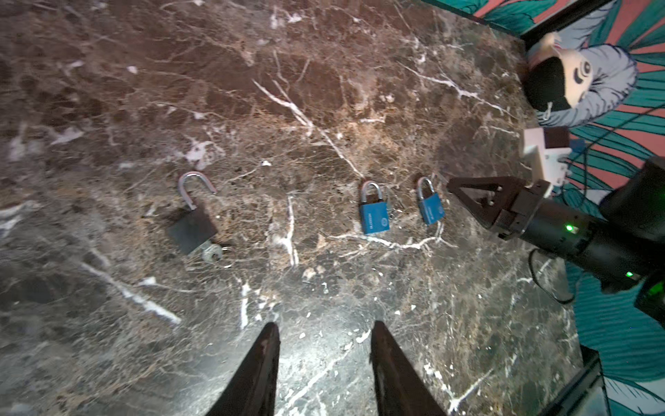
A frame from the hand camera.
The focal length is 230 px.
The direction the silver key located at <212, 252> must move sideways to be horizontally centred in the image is right.
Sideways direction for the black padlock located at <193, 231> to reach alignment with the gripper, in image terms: right.
